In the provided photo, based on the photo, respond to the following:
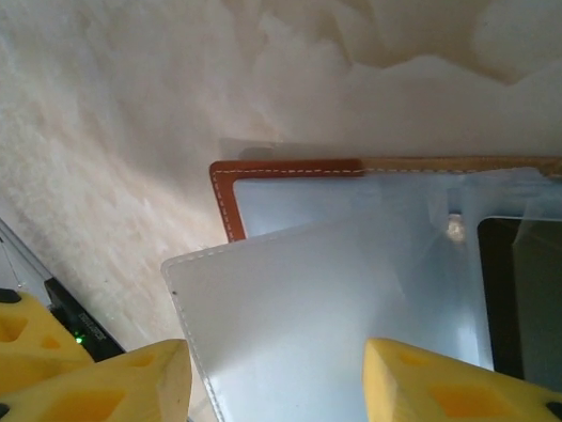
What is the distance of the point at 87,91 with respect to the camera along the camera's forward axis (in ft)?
0.657

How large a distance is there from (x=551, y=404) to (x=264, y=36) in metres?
0.100

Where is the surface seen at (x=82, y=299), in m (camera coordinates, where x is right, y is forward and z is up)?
(-0.184, 0.387, -0.082)

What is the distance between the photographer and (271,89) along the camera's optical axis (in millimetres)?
117

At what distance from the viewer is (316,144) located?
0.114m

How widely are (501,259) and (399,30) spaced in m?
0.051

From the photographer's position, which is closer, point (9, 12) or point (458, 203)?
point (458, 203)

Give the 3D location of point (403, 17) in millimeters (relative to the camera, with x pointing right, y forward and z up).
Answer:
(25, 84, 39)

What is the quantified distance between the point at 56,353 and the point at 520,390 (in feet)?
0.363

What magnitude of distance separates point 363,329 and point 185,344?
1.66 inches

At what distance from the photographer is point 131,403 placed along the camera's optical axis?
0.064m

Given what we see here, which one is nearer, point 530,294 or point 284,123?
point 530,294

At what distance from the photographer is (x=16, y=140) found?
326mm

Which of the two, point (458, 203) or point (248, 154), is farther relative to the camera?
point (248, 154)

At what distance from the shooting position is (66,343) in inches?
4.67

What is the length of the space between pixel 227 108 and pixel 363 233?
63mm

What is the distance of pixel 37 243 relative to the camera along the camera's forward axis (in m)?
0.426

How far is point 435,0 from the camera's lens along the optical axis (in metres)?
0.079

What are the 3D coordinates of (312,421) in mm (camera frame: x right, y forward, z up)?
(8, 111, -55)

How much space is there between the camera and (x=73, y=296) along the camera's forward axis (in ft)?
1.348

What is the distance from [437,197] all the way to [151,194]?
0.463 ft

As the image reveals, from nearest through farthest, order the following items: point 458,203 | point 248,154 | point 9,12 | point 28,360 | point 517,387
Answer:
point 517,387, point 458,203, point 28,360, point 248,154, point 9,12

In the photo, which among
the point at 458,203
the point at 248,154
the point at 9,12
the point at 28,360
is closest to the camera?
the point at 458,203
